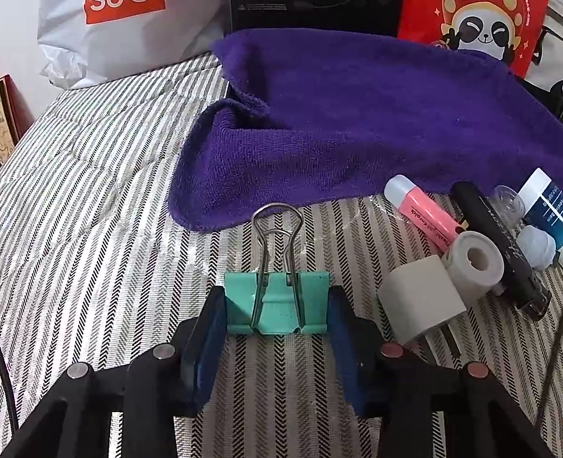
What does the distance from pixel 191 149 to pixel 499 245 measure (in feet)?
0.55

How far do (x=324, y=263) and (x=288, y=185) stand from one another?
4.3 cm

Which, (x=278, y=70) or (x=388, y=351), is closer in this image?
(x=388, y=351)

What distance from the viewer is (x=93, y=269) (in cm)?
13.2

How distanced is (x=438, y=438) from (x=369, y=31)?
393mm

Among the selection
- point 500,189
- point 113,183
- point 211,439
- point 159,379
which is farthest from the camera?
point 113,183

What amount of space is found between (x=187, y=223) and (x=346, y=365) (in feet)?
0.32

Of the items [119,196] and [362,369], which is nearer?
[362,369]

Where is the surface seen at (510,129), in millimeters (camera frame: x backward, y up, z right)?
(-223, 99, 236)

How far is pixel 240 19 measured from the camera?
282 millimetres

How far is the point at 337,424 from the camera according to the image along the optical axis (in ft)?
0.31

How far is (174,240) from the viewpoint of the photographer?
5.70 inches

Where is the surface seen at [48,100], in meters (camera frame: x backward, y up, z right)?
(-0.410, 0.250, -0.463)

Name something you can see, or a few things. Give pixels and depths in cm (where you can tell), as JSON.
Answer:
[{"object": "pink tube", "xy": [424, 213], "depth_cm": 14.3}, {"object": "tape roll", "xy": [477, 264], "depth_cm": 11.1}, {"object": "blue-and-white bottle", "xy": [559, 218]}, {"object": "black tube", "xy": [499, 242]}, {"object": "teal binder clip", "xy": [277, 307], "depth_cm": 11.3}, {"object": "white cube adapter", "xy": [421, 305], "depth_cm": 9.9}]

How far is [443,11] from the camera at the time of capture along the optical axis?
0.25m

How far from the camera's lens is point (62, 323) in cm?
11.1

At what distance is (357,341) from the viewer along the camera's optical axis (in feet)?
0.26

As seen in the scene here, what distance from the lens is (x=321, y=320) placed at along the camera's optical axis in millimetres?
113
